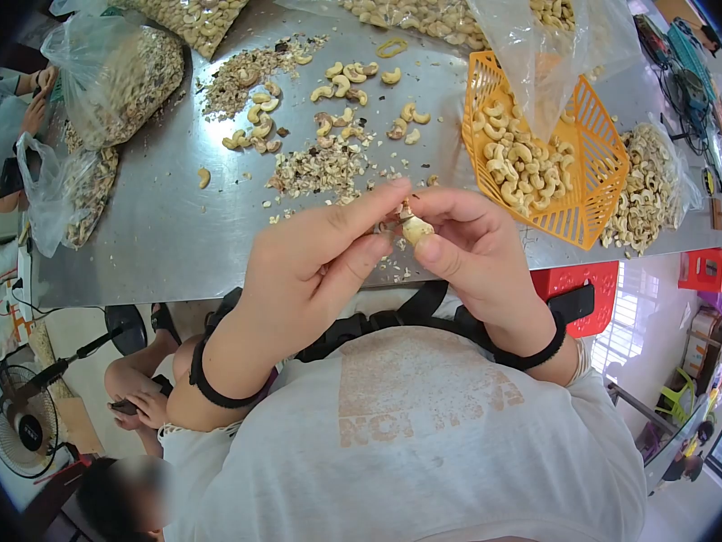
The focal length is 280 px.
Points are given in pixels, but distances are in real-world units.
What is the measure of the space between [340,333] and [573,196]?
34.5 centimetres

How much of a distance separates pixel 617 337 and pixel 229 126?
9.166 metres

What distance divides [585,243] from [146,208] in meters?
0.551

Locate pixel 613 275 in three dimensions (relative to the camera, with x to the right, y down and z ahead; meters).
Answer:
(0.698, 0.011, 0.530)

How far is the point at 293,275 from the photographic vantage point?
0.131 m

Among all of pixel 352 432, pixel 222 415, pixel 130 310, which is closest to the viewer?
pixel 352 432

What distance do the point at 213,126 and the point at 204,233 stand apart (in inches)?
5.40

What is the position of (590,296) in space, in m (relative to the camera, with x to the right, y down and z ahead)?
(0.581, 0.064, 0.523)

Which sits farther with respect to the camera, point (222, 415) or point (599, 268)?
point (599, 268)

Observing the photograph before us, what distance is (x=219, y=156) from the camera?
28.2cm

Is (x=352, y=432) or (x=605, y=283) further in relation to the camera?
(x=605, y=283)

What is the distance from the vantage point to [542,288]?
1.751 feet

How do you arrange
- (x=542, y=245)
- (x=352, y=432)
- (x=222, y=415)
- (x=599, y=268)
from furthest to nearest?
(x=599, y=268) → (x=542, y=245) → (x=222, y=415) → (x=352, y=432)

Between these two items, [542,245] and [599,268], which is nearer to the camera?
[542,245]

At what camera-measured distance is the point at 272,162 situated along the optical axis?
28.5 cm

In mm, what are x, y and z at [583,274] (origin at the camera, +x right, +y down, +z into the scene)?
(556, 9, 530)

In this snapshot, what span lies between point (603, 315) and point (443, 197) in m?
0.765

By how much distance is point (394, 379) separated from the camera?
179 millimetres

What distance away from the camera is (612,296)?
1.776 feet

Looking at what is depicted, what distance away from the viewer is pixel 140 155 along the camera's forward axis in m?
0.278

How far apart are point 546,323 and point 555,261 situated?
0.175m

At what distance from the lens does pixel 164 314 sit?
981 mm

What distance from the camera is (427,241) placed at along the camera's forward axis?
13.1 cm
